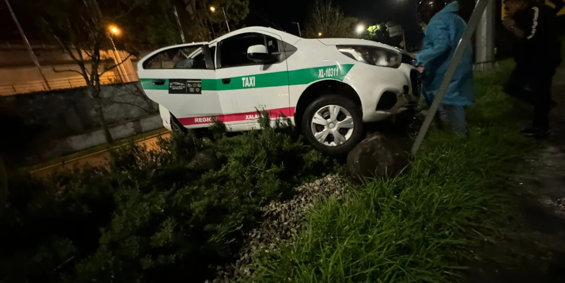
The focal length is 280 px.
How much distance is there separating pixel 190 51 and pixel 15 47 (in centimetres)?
1451

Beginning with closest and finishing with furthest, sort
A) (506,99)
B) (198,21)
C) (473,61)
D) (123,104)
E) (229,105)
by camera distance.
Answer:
(229,105)
(506,99)
(473,61)
(123,104)
(198,21)

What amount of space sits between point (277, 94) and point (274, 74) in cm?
25

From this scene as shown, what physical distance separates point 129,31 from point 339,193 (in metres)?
14.5

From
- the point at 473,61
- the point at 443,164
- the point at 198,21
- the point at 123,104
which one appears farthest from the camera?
the point at 198,21

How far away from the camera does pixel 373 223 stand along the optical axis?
2238mm

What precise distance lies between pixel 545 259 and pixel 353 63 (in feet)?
7.46

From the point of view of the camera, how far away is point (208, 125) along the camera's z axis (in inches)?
162

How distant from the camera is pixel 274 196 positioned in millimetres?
2898

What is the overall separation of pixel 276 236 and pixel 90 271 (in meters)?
1.28

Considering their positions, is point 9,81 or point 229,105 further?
point 9,81

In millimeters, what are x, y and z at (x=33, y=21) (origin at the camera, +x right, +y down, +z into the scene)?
(-12237, -5907, 13992)

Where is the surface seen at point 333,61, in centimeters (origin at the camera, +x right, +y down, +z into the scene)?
(58, -90, 322)

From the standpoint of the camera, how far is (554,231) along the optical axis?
2041 millimetres

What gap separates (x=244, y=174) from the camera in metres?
3.06

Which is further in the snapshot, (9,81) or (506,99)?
(9,81)

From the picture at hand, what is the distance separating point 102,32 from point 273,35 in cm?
821

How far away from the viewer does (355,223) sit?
2.21 meters

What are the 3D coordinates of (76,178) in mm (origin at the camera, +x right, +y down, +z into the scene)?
(-1987, 359, 2744)

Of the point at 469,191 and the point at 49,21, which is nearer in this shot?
the point at 469,191

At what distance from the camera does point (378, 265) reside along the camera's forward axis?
1819mm

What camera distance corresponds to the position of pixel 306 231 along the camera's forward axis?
225cm

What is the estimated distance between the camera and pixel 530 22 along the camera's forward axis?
318cm
